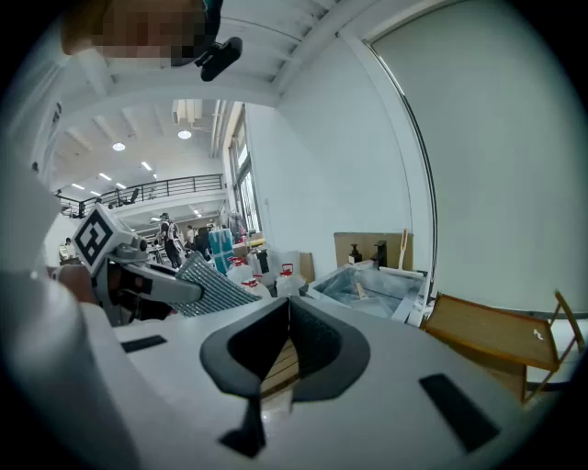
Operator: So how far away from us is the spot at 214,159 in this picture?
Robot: 5.610 m
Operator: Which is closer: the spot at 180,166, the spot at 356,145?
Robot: The spot at 356,145
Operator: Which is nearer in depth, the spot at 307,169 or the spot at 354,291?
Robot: The spot at 354,291
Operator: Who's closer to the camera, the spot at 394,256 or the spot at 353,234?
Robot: The spot at 394,256
